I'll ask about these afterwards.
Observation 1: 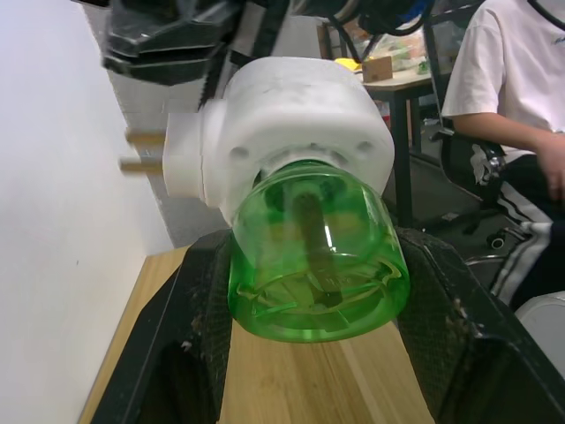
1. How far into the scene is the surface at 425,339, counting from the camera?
Approximately 7.1 cm.
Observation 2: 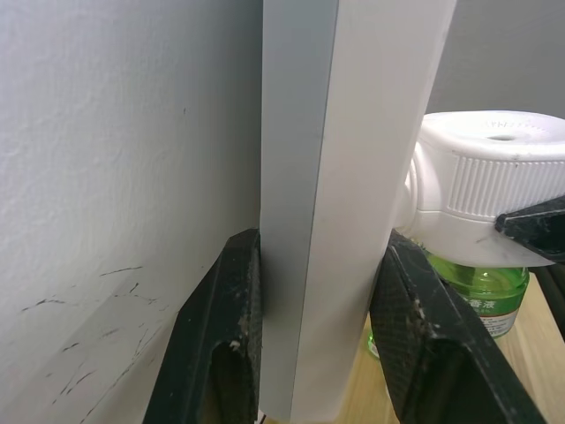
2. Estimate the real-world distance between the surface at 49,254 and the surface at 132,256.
Approximately 2.5 cm.
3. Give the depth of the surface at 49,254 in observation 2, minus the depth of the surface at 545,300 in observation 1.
-23.7 cm.
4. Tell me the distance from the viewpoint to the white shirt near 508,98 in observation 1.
Approximately 89.9 cm.
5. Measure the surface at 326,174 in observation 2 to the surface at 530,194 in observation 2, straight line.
Approximately 6.3 cm.
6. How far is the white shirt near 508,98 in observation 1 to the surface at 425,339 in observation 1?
Approximately 105.2 cm.
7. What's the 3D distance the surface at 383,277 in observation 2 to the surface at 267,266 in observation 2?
Approximately 2.6 cm.
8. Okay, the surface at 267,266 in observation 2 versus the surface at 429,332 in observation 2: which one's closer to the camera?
The surface at 429,332 in observation 2.
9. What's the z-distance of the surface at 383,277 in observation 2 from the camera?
Approximately 7.8 cm.
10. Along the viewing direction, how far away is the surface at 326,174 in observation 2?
Approximately 6.5 cm.
